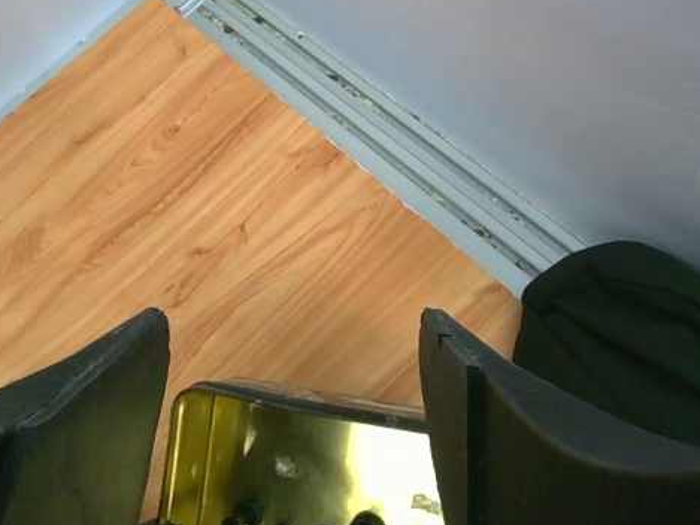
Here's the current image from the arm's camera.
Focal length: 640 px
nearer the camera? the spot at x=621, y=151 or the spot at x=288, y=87 The spot at x=621, y=151 is nearer the lens.
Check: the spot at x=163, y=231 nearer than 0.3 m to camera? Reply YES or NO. NO
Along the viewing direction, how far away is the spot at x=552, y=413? 0.088 m from the camera.
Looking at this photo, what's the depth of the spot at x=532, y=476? Looks like 0.073 m.
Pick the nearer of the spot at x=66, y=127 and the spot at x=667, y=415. Closer: the spot at x=667, y=415
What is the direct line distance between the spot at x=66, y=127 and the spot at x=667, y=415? Roughly 0.532 m in a straight line.
